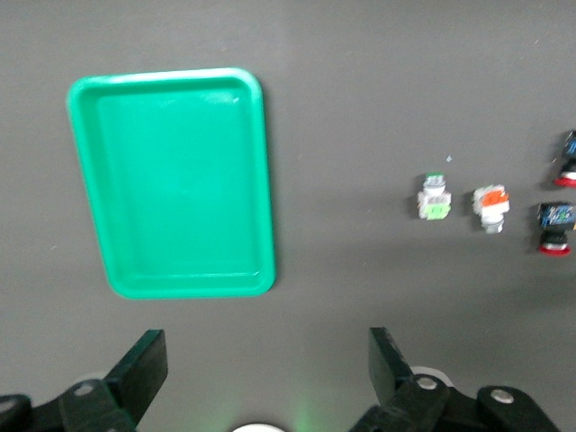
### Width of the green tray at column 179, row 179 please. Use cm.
About 27.4 cm across.

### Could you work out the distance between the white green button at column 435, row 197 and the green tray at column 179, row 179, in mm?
The distance is about 375 mm.

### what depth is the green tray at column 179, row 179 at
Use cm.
52.7 cm or so.

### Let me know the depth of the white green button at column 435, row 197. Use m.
It's about 0.490 m away.

